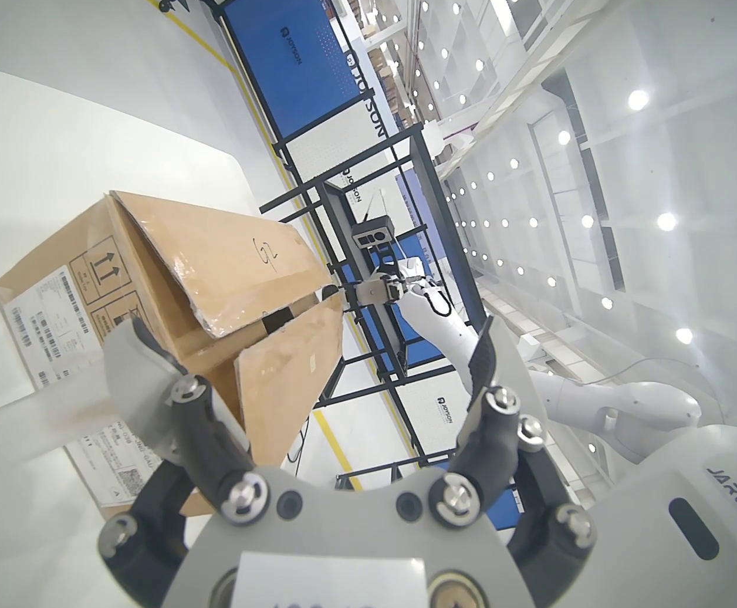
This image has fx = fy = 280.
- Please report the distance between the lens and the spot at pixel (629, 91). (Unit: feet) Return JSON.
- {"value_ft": 11.5}
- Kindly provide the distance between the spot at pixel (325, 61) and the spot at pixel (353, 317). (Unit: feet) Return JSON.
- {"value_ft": 8.7}
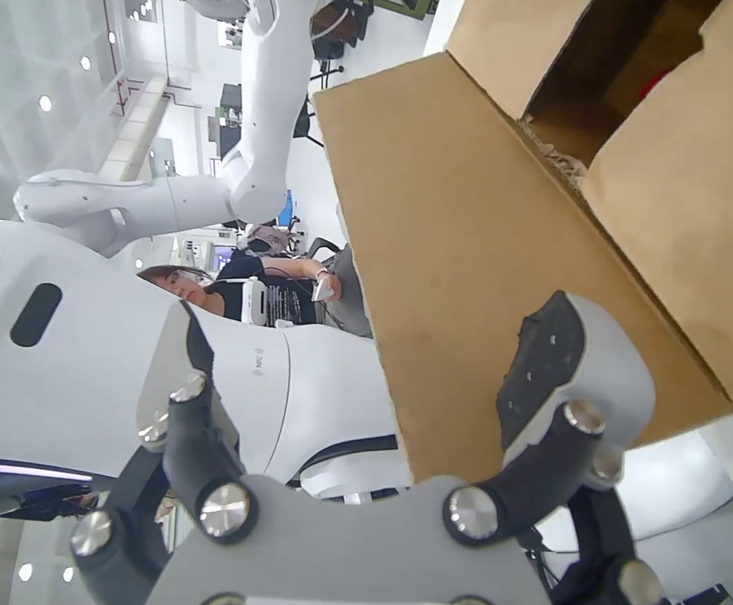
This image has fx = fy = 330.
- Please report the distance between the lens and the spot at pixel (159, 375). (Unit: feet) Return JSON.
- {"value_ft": 0.3}
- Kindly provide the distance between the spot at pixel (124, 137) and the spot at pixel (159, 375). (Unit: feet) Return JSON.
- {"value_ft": 23.0}
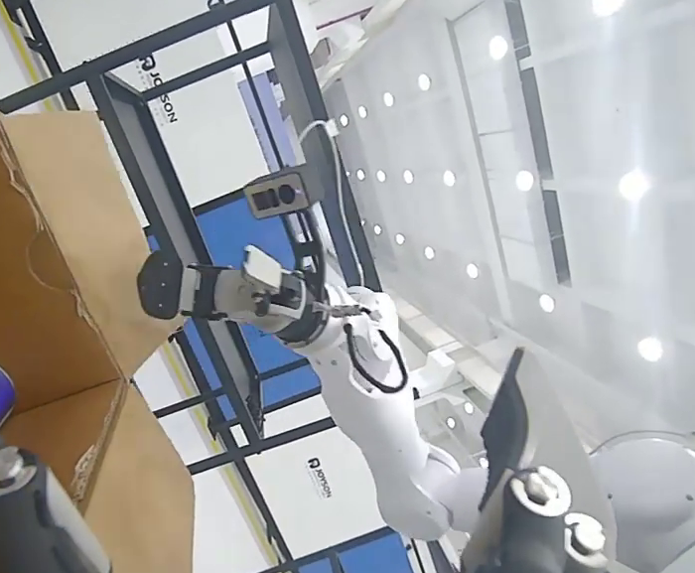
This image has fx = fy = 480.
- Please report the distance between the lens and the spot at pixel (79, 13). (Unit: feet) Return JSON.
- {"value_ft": 8.4}
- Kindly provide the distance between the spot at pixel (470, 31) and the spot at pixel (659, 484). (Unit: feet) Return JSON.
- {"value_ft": 18.8}
